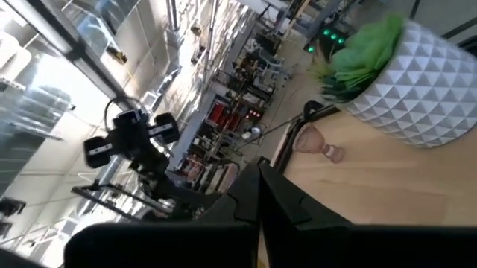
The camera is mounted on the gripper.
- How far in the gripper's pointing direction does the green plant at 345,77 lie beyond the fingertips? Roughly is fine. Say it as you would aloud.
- two hundred millimetres
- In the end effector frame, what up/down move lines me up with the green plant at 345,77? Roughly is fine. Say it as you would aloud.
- up: seventeen millimetres
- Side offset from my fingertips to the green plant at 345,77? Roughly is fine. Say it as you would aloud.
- right: one hundred nineteen millimetres
